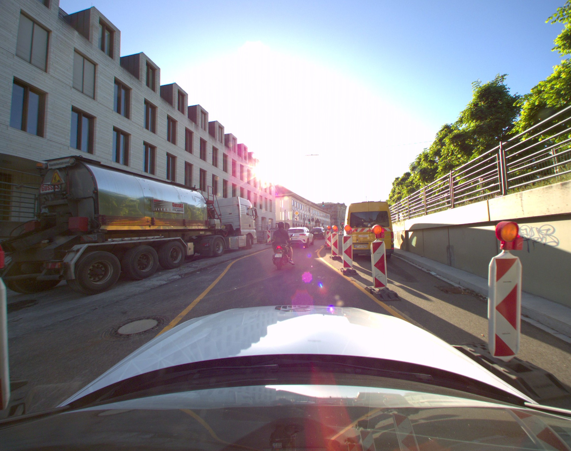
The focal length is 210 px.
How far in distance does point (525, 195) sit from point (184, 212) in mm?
9908

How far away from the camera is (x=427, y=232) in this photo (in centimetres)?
845

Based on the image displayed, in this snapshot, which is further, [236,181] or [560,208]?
[236,181]

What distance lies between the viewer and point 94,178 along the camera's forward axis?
5708mm

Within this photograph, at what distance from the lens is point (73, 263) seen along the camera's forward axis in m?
4.80

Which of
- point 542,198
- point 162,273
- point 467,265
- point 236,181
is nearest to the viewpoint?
point 542,198

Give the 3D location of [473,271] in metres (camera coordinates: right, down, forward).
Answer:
(4.89, 1.23, 5.68)

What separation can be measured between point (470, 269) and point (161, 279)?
28.9ft

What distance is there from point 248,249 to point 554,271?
485 inches

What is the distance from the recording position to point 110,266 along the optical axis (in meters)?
5.76

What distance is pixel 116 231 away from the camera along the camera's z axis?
6.72m

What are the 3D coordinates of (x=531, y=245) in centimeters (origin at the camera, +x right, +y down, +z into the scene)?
(451, 38, 398)

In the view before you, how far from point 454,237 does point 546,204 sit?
3.15 m

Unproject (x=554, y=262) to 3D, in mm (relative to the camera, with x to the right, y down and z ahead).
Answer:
(4415, 624, 3561)

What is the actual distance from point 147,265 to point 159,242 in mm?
1287

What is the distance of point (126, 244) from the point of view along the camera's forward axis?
6724 mm

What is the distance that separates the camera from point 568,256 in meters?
3.36

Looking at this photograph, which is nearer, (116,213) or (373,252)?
(373,252)

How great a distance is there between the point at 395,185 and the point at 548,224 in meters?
36.3

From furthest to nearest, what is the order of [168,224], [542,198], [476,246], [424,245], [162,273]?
[424,245] → [168,224] → [162,273] → [476,246] → [542,198]

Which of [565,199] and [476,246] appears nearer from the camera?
[565,199]

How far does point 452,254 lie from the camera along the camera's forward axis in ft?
21.8

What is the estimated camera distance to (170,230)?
897cm
